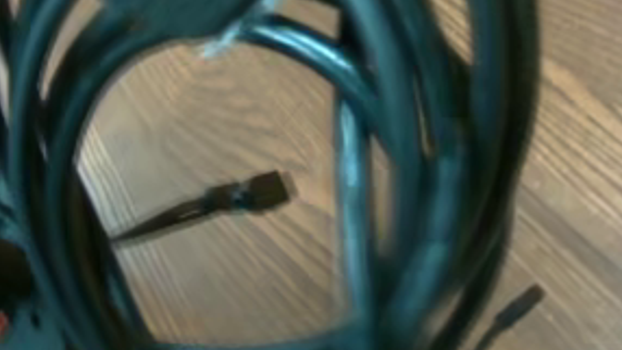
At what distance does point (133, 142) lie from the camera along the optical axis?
59.3cm

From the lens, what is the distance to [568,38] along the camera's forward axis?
1.501 ft

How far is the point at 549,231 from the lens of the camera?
0.398 m

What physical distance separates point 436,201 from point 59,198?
0.078 m

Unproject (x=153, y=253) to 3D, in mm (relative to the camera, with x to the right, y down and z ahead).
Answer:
(-116, 57, 521)

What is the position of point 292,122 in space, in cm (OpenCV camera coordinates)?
(-1.4, -4.0, 52.5)

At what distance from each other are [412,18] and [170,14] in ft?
0.099

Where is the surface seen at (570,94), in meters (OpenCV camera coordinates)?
(0.160, -0.050, 0.435)

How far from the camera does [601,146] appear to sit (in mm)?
410

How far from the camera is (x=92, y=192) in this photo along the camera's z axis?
58.6cm

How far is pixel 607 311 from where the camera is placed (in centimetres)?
36.4

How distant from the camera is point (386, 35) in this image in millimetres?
89

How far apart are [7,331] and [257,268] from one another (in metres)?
0.188

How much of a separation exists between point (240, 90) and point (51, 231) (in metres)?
0.435

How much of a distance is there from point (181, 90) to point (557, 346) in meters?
0.370

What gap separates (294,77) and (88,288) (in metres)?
0.415

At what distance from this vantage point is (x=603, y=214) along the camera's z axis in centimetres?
39.0

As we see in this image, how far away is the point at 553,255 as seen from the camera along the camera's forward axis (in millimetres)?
391
